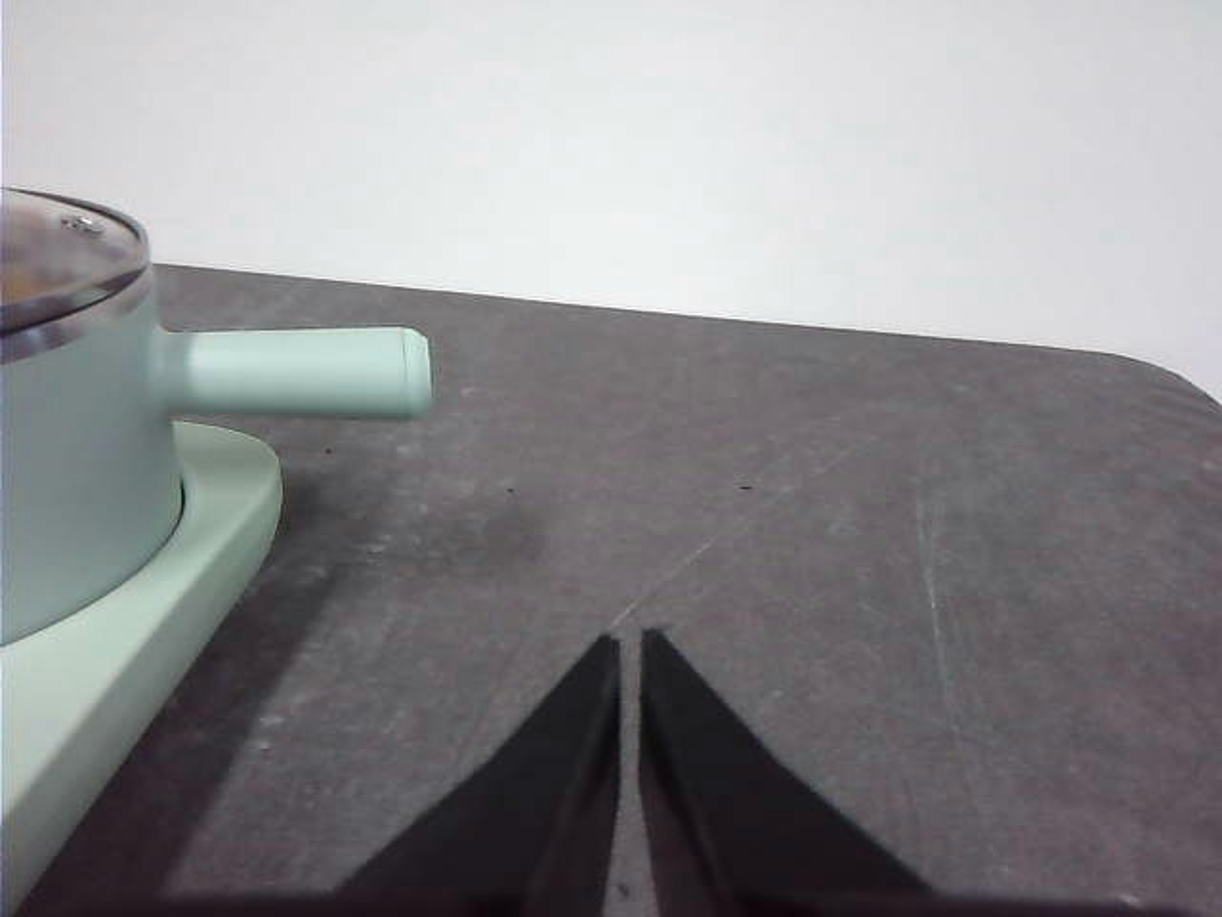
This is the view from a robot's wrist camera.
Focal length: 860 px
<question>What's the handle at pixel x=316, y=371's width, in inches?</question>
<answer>1.1 in</answer>
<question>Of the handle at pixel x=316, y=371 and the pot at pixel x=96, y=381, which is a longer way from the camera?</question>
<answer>The handle</answer>
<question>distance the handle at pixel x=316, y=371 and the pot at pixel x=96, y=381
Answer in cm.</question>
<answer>6.2 cm</answer>
